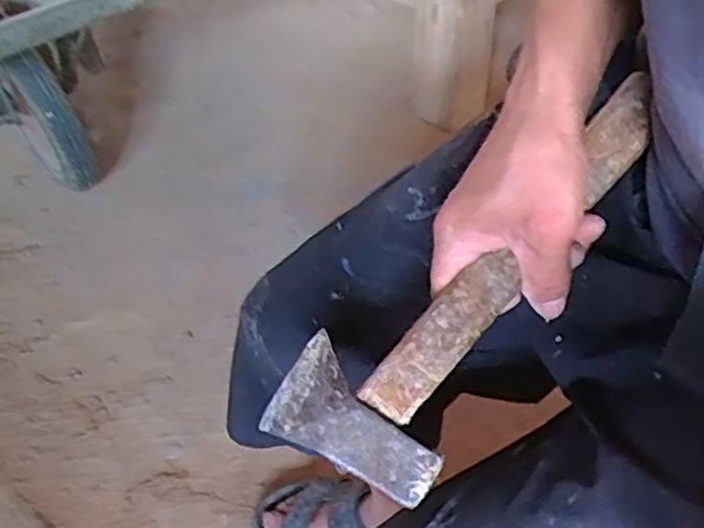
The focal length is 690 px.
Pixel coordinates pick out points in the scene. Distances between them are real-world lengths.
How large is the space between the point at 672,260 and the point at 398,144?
1.161 meters

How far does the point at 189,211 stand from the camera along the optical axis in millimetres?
1343

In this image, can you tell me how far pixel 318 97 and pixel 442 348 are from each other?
4.384ft

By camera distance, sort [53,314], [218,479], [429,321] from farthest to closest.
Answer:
[53,314] → [218,479] → [429,321]

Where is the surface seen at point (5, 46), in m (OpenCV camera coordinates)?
(-0.464, -0.290, 0.923)

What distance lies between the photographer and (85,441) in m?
1.024

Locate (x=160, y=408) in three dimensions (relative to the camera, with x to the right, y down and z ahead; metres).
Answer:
(-0.294, 0.221, 1.060)

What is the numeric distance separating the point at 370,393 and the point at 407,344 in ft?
0.109

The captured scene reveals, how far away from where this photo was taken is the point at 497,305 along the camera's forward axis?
386 millimetres

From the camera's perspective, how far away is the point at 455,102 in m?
1.538

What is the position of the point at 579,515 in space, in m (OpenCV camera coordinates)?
(0.107, 0.119, 0.325)

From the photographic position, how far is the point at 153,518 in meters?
0.940

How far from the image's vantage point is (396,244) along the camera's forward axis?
47.2 centimetres

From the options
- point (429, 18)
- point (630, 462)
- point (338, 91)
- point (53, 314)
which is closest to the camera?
point (630, 462)

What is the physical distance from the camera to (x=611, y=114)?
416 millimetres

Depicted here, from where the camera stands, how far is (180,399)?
3.518 ft

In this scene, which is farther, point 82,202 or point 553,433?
point 82,202

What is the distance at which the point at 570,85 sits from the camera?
0.357 m

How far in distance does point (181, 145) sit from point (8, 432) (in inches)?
27.48

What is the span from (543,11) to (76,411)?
0.936 meters

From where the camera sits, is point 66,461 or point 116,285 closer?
point 66,461

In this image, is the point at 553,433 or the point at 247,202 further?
the point at 247,202

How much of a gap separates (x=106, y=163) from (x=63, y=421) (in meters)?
0.583
